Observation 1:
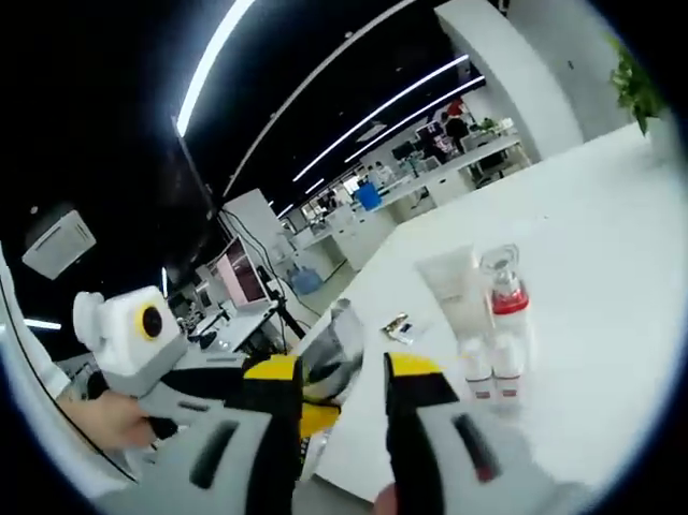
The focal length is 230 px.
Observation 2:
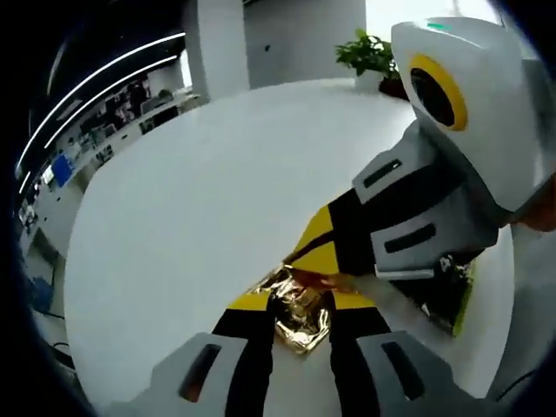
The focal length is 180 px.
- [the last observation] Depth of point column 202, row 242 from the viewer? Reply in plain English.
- Somewhere near 0.16m.
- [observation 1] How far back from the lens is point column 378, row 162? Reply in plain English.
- I'd say 5.16m.
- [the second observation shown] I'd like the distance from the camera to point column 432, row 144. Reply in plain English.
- Roughly 0.07m.
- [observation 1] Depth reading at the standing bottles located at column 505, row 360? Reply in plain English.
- Depth: 0.13m.
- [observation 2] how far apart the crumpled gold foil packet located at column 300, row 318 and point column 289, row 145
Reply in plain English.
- About 0.25m apart.
